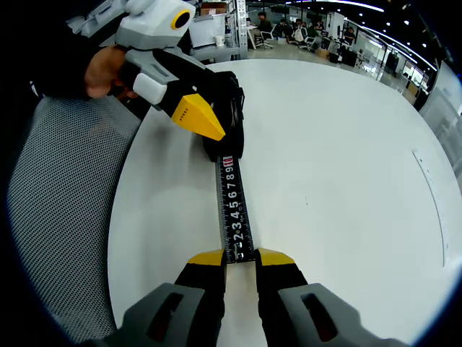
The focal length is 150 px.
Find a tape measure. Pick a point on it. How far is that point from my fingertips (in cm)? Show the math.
Where the fingertips would meet: at (241, 247), depth ≈ 12.5 cm
Tape measure: at (238, 242), depth ≈ 11.1 cm
Ahead = object depth - fingertip depth = 11.1 - 12.5 = -1.4 cm
Right of the fingertips ≈ -0.3 cm
Down from the fingertips ≈ -1.2 cm
Total distance = √(ahead² + right² + down²) = √((-1.4)² + (-0.3)² + (-1.2)²) = 1.9 cm
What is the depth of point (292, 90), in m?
0.265
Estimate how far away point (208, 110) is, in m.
0.121
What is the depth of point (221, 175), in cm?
14.7
